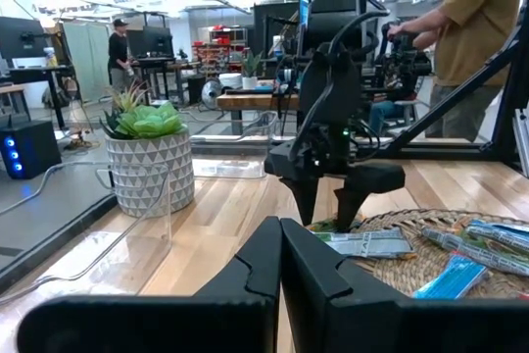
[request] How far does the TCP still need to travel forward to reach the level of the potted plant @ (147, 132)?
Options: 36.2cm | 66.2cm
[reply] 36.2cm
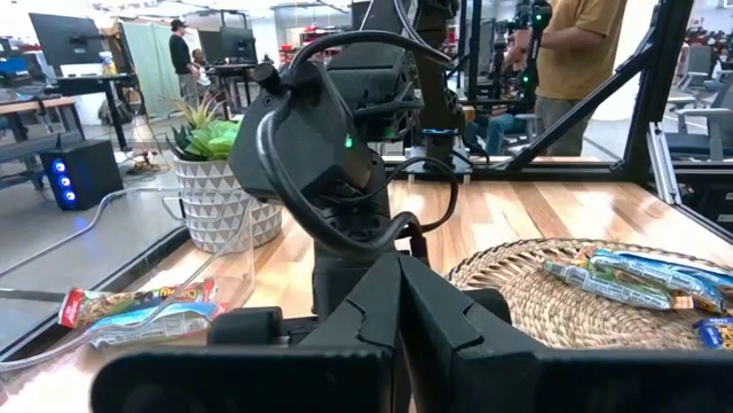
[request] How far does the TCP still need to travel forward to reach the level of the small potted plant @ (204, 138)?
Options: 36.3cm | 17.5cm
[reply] 36.3cm
